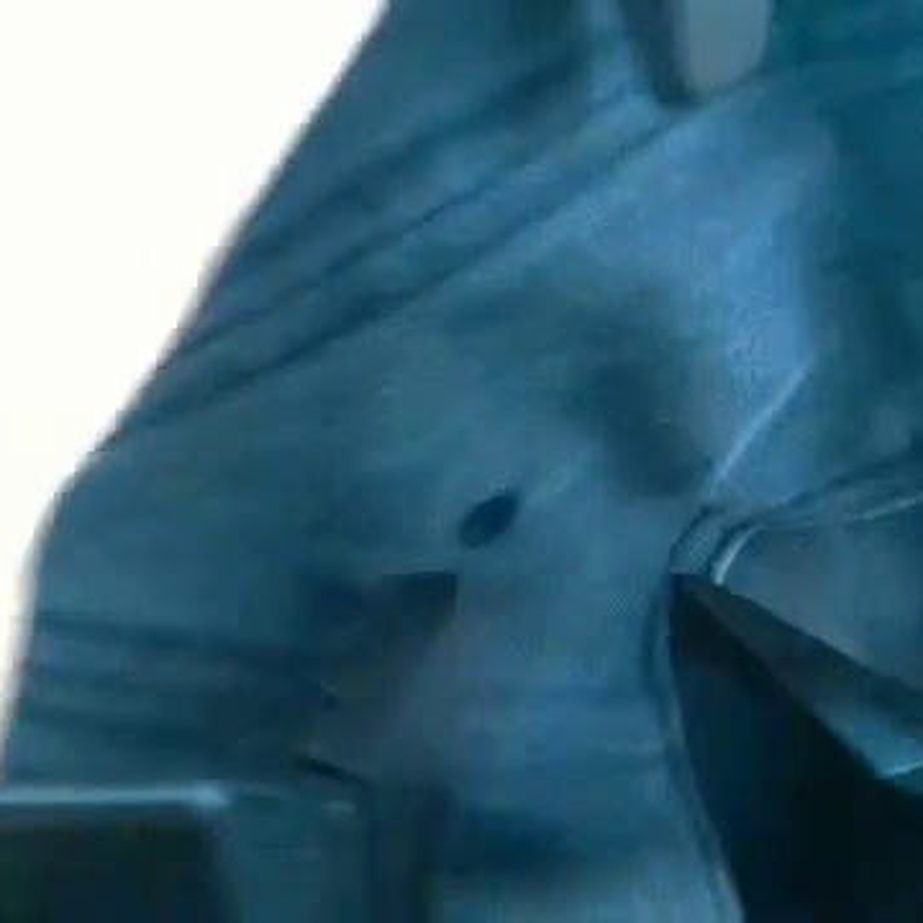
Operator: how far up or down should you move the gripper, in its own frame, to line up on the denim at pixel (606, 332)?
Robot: up 3.1cm
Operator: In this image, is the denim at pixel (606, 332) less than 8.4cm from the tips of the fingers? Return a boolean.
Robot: true
